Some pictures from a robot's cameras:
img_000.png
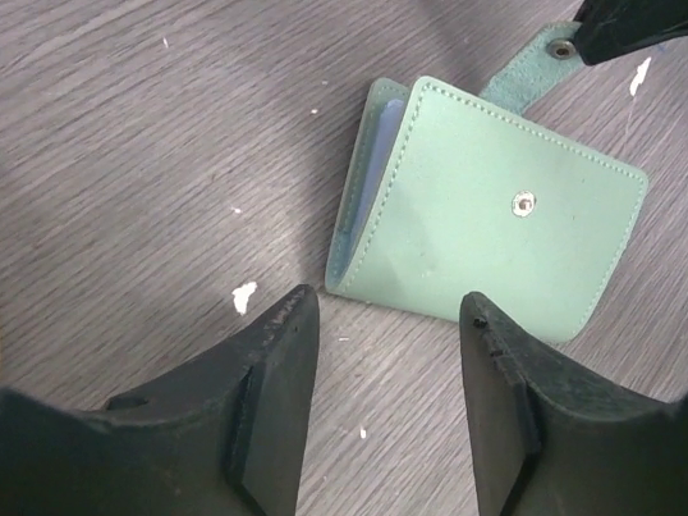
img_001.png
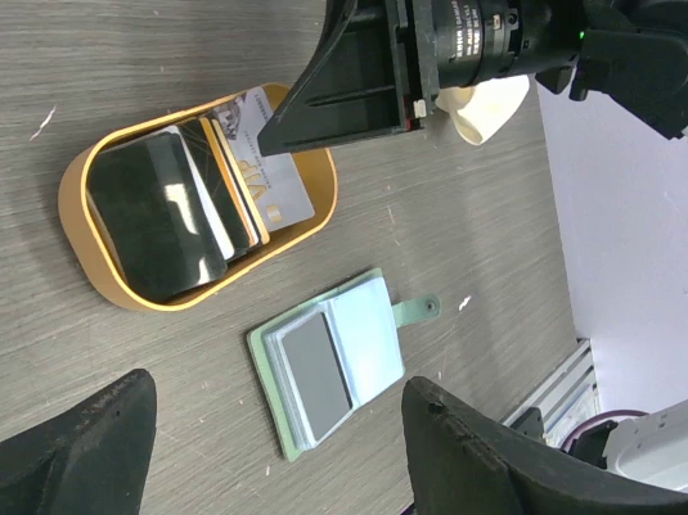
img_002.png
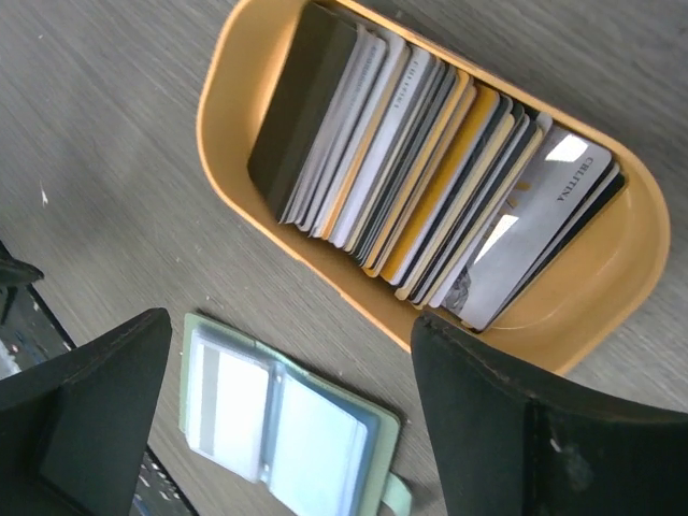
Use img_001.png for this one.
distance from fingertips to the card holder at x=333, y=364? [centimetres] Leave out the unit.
28.9
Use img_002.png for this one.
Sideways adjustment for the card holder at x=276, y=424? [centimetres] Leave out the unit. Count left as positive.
+0.9
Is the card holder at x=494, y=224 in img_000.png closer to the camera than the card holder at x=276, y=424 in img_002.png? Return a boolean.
true
